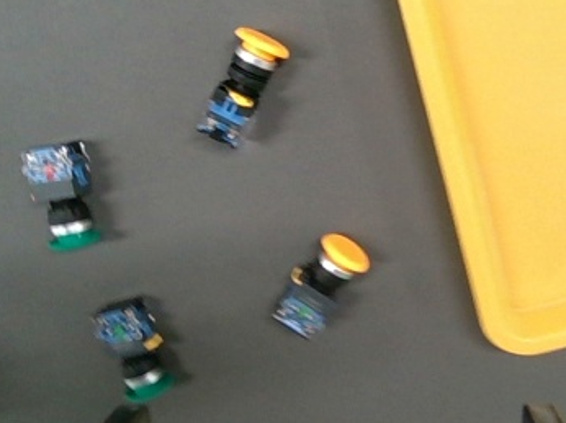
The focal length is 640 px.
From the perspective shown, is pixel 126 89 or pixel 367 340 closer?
pixel 126 89

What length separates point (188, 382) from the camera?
550 mm

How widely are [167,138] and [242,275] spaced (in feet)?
0.399

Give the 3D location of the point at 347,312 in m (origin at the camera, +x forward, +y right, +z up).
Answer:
(0.512, 0.053, -0.082)

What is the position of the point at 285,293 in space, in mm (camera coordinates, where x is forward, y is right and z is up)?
(503, 3, -64)

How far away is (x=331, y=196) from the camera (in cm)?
48.5

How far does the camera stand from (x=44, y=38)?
0.477 m

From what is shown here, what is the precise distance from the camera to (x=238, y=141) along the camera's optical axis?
0.465 metres

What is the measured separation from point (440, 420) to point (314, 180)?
0.774 ft

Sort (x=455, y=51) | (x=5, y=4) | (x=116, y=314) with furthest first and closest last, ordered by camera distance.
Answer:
(x=116, y=314), (x=5, y=4), (x=455, y=51)

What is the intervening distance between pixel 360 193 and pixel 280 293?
0.105 metres

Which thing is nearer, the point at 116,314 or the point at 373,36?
the point at 373,36

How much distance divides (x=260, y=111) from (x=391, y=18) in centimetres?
11.6

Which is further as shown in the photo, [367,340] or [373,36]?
[367,340]

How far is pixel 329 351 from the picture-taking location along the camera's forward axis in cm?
52.5

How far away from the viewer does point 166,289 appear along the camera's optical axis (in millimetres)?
525

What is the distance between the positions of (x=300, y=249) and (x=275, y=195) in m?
0.047

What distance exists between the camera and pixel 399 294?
19.75 inches

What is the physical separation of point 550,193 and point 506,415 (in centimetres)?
20.0

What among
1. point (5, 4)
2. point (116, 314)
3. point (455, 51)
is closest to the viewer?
point (455, 51)

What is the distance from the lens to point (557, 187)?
455 mm

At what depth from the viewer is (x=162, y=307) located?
531mm

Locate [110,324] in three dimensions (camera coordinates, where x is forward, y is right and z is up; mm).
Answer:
(512, -132, -87)
